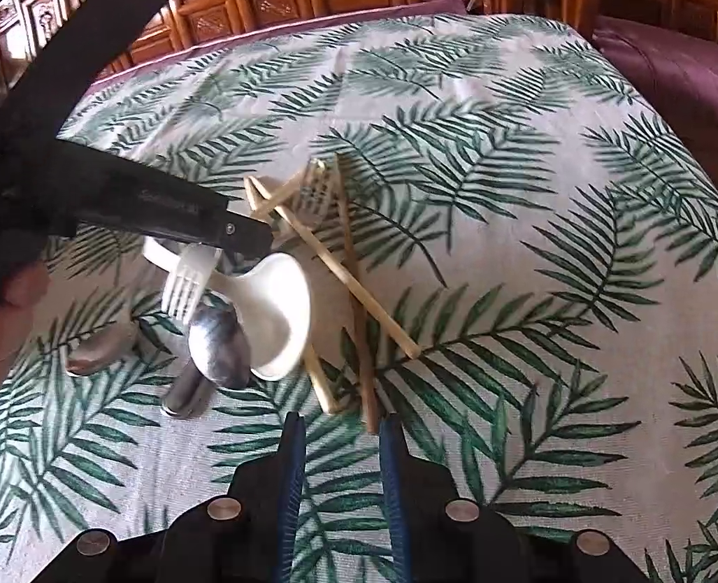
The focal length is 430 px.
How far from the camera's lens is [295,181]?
27.8cm

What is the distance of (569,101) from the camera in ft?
1.058

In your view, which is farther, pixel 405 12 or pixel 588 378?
pixel 405 12

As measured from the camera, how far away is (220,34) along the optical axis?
1.125 m

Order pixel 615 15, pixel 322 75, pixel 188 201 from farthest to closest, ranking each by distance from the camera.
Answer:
pixel 615 15 → pixel 322 75 → pixel 188 201

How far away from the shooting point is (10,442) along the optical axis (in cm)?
18.3

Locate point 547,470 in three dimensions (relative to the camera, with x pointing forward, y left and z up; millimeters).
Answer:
(143, -73, -67)

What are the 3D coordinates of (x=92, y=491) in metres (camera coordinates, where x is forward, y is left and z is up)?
(0.160, 0.127, -0.094)

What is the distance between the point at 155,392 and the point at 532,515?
179 mm

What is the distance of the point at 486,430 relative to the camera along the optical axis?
0.520ft

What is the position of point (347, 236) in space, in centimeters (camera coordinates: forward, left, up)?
(24.0, 0.7, 3.1)

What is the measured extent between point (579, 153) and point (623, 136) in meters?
0.060

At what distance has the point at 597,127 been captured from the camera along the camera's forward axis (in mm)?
291

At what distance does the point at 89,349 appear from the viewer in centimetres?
19.5

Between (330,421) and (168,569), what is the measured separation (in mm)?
117

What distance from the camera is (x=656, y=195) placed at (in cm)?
23.3

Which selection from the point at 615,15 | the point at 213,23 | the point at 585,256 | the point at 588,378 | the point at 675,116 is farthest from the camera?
the point at 213,23

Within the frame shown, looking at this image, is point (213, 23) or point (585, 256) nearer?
point (585, 256)

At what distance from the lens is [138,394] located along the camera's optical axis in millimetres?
194

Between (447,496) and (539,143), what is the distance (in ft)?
0.886

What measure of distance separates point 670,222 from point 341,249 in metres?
0.205

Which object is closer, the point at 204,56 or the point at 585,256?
the point at 585,256

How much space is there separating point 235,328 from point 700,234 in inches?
10.95
